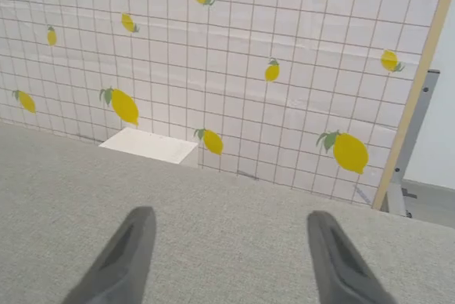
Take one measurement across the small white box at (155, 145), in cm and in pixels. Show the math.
Real span ≈ 23.7 cm
Edges: (111, 136), (197, 155)
Apparent span = √((197 − 111)² + (155 − 136)²) = 88 px
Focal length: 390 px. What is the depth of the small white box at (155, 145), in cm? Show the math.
Distance = focal length × real span / apparent span = 390 × 23.7 / 88 = 105.0 cm
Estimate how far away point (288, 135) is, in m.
0.913
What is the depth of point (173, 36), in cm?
89.4
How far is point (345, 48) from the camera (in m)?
0.781
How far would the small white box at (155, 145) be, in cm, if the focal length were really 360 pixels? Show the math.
Distance = focal length × real span / apparent span = 360 × 23.7 / 88 = 97.0 cm
